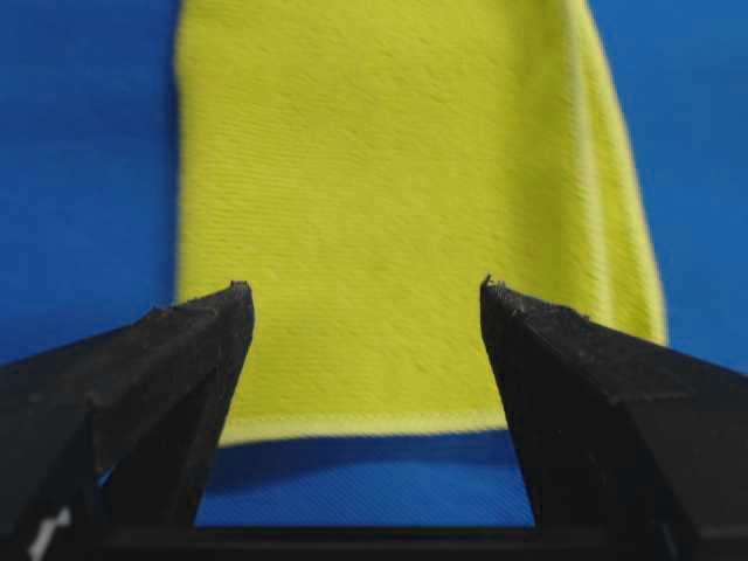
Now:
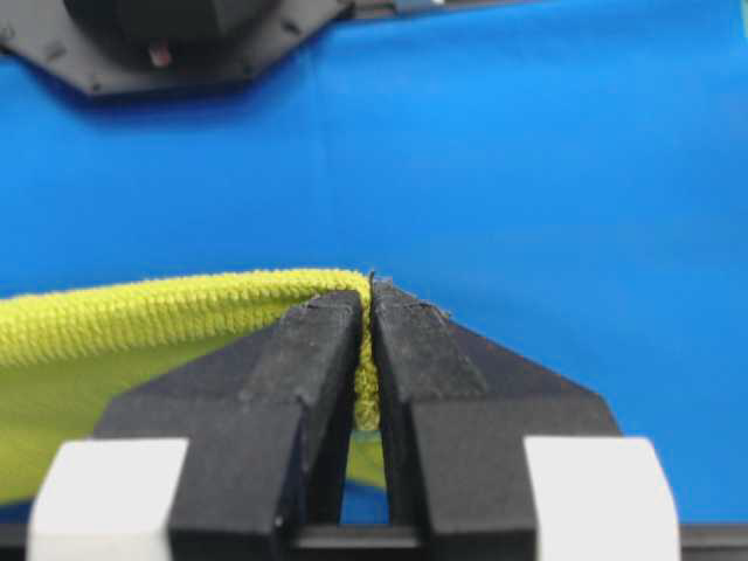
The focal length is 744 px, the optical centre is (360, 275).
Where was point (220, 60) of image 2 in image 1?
out of view
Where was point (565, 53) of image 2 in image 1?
out of view
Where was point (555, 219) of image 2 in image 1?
out of view
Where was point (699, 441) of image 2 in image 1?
out of view
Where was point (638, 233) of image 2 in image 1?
out of view
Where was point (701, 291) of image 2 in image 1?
out of view
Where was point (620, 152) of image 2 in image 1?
out of view
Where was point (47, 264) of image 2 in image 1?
out of view
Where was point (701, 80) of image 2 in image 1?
out of view
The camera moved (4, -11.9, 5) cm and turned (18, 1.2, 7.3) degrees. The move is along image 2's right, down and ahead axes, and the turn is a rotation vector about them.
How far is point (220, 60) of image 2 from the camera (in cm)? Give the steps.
In image 1: out of view, so can't triangulate
Depth ≈ 37.4 cm
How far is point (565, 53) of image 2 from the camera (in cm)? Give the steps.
In image 1: out of view, so can't triangulate
Depth ≈ 39.0 cm
